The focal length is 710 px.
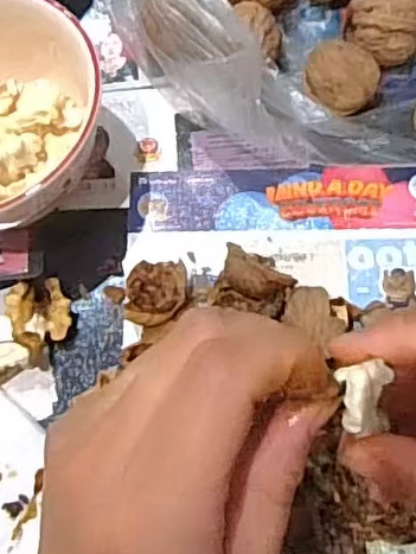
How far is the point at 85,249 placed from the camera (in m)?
0.34

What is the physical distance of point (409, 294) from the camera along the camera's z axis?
32.5 centimetres

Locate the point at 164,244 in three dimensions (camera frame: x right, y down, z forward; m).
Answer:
(-0.021, -0.016, 0.335)

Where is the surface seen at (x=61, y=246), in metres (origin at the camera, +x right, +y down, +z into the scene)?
(-0.071, -0.015, 0.337)

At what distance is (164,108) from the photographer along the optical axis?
1.176ft

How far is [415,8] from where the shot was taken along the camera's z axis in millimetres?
335

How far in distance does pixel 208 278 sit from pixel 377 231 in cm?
8.3

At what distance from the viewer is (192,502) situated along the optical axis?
15.0cm

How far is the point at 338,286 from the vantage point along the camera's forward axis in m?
0.33

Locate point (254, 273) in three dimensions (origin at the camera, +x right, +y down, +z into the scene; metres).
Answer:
(0.019, -0.002, 0.299)

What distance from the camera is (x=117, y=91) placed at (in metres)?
0.36

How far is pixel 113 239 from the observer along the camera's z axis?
1.108 ft

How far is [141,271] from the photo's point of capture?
1.054ft
